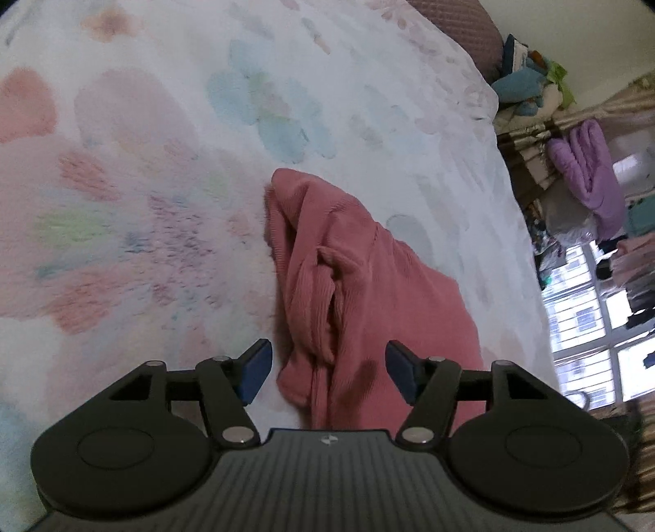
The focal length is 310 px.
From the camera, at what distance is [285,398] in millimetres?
162

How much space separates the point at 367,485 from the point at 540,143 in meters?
1.824

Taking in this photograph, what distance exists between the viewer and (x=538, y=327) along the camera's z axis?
616 mm

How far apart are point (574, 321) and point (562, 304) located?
0.230m

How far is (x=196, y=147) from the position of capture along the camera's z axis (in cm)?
17.3

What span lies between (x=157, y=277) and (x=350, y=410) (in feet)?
0.401

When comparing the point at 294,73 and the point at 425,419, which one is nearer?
the point at 425,419

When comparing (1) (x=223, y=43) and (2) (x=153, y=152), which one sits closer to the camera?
(2) (x=153, y=152)

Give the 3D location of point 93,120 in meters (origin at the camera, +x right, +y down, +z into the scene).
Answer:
(-0.132, -0.085, 0.118)

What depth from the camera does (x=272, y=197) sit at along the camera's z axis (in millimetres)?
195

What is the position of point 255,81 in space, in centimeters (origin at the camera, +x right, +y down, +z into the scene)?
(-7.1, -18.6, 25.0)

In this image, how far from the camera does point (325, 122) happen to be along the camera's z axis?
0.306m

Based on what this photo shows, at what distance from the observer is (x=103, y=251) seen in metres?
0.117

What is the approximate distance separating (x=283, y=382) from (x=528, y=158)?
1749 mm

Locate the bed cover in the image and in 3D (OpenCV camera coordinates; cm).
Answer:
[143, 205], at (-9.7, -3.5, 13.7)

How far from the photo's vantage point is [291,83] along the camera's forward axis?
0.960 feet

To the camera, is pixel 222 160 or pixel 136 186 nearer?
pixel 136 186

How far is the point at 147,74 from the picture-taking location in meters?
0.154
